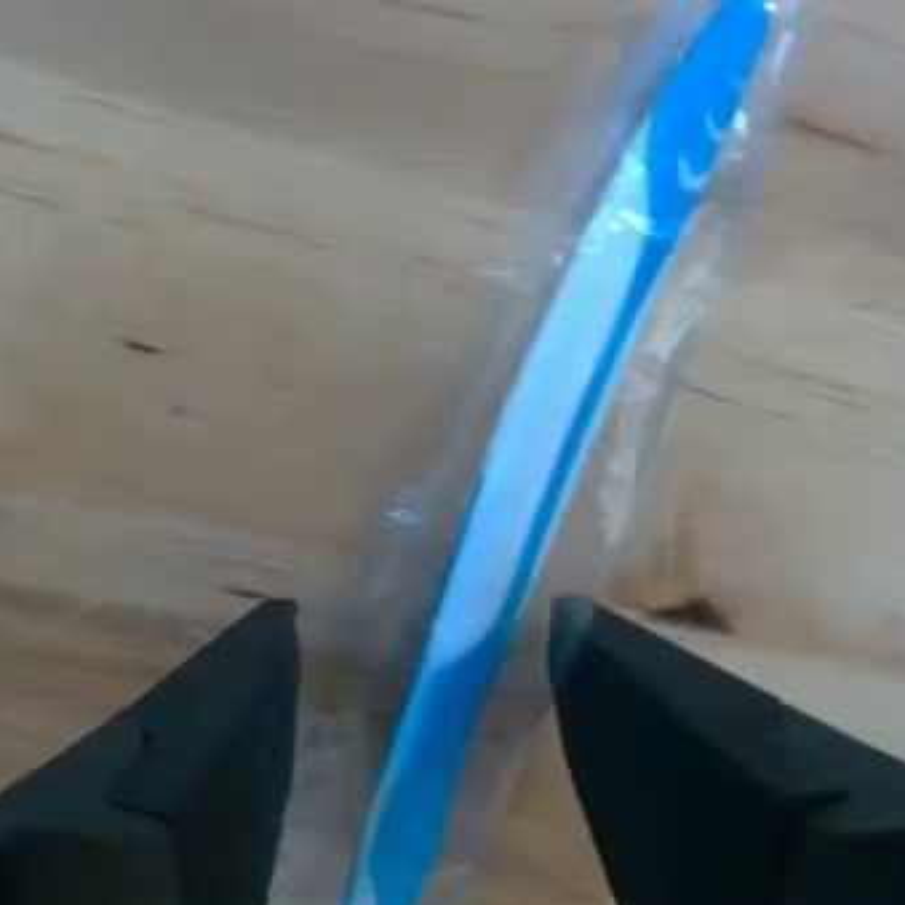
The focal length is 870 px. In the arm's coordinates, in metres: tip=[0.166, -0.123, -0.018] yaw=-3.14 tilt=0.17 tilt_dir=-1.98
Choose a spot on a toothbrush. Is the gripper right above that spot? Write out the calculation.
Toothbrush: pixel (652, 190)
Spot straight below the gripper: (436, 626)
Error right in the image ≈ 0.023 m
Error up in the image ≈ 0.053 m
Image right, in the arm's axes = (cos(yaw), sin(yaw)) = (cos(-3.14), sin(-3.14)) = (-1.000, -0.002)
Image up, in the arm's axes = (-sin(yaw), cos(yaw)) = (0.002, -1.000)
Move = error right × image right + error up × image up = 0.023 × (-1.000, -0.002) + 0.053 × (0.002, -1.000) = (-0.023, -0.053) m
New position = tip + move = (0.166, -0.123) + (-0.023, -0.053) = (0.143, -0.176) m
Distance to move = √((-0.023)² + (-0.053)²) = 0.058 m
Lined up (within 0.02 m)? 0.058 ≥ 0.02, so no
